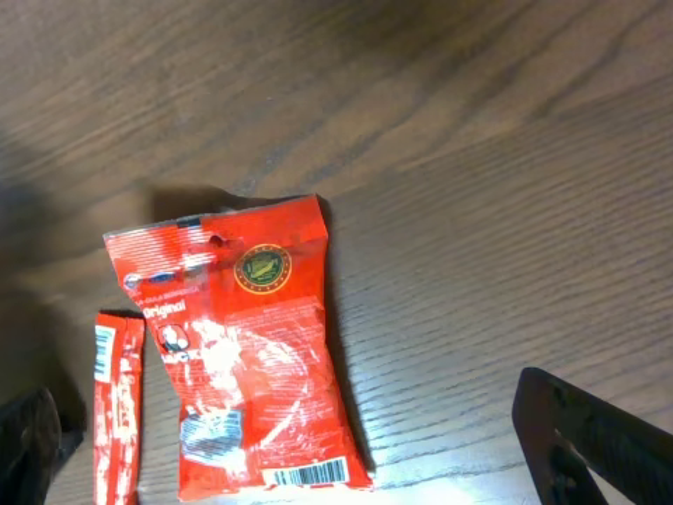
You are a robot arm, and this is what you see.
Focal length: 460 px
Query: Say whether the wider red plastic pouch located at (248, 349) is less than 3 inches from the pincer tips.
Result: no
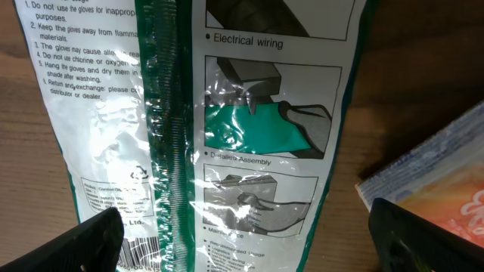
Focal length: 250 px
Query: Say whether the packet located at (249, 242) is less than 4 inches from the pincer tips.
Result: yes
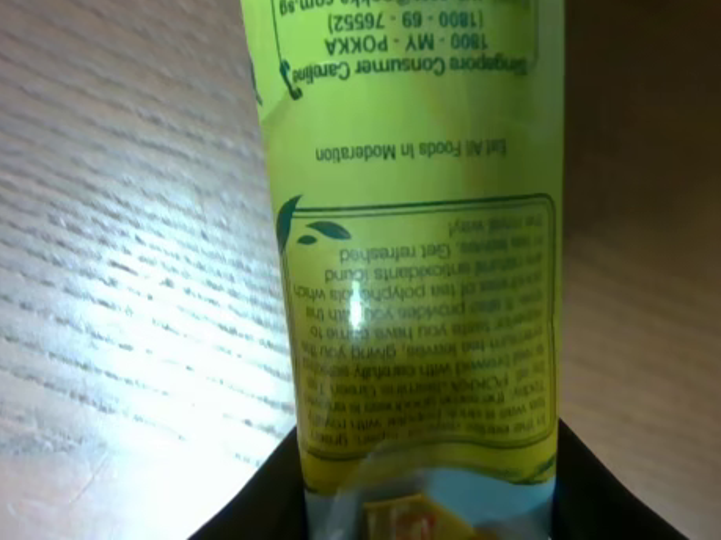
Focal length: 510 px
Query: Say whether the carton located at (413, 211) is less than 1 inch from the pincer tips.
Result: no
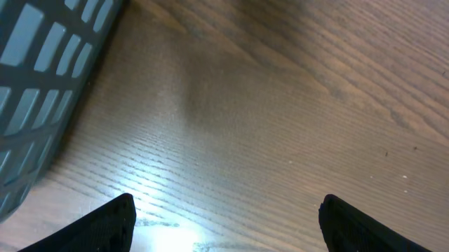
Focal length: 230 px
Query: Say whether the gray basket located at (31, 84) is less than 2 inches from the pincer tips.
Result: no
